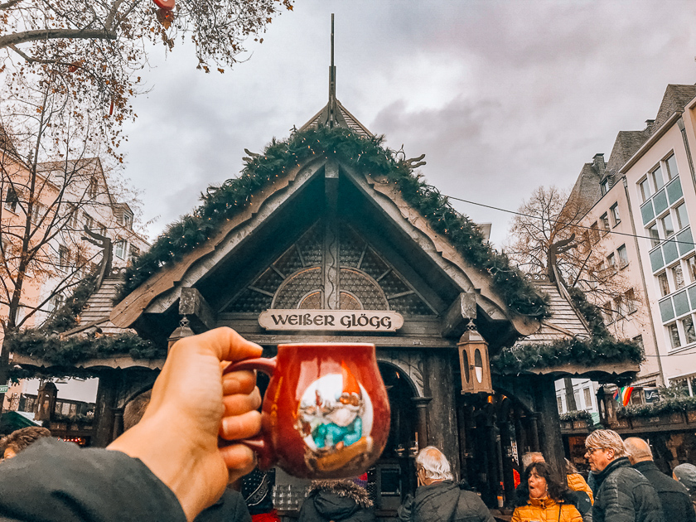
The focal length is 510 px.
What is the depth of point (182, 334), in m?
5.113
